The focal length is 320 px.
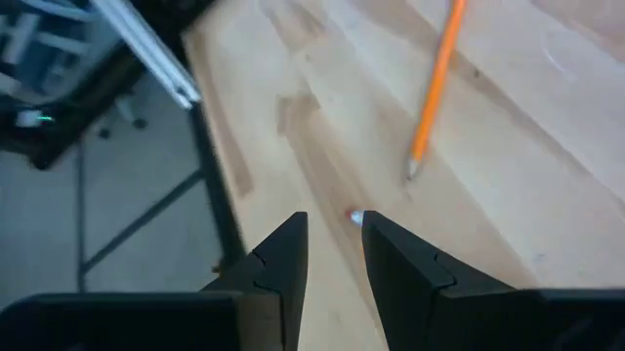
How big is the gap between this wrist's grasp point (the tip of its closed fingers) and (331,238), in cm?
9.3

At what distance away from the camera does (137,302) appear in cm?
3.5

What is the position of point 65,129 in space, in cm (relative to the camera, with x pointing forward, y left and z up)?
(41.0, 32.2, 6.0)

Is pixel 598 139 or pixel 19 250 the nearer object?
pixel 598 139

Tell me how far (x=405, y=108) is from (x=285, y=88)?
107 mm

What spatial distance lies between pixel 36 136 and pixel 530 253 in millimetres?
532

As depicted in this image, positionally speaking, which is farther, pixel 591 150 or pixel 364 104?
pixel 364 104

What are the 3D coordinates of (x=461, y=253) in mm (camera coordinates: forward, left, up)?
(160, -76, -40)

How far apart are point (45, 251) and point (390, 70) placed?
9.062ft

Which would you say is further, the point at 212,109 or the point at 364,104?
the point at 212,109

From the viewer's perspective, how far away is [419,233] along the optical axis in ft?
0.569

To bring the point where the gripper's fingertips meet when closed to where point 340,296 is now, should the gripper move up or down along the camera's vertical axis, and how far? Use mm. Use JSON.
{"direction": "down", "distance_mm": 52}

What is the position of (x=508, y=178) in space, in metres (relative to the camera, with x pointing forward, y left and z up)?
(0.161, -0.100, -0.002)

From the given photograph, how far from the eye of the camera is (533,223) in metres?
0.149

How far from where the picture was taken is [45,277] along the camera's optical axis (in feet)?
6.700

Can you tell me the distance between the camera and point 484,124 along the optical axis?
6.90 inches

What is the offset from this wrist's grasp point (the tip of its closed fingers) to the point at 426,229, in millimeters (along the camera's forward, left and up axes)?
(63, -52, -11)

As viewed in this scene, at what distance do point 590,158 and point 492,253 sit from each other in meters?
0.063

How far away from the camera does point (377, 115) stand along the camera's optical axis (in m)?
0.212

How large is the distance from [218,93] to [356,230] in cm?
20.4

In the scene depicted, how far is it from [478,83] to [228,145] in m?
0.198

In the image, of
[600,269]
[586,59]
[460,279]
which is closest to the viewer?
[460,279]

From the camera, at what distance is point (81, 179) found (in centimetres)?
214.0

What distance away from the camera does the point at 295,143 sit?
241 millimetres

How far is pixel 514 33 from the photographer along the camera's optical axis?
0.602ft

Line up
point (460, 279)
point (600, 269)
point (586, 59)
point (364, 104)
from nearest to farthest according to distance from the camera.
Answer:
1. point (460, 279)
2. point (600, 269)
3. point (586, 59)
4. point (364, 104)

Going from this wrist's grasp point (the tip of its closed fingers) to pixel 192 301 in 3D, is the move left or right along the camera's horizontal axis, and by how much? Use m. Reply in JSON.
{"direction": "left", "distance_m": 0.024}
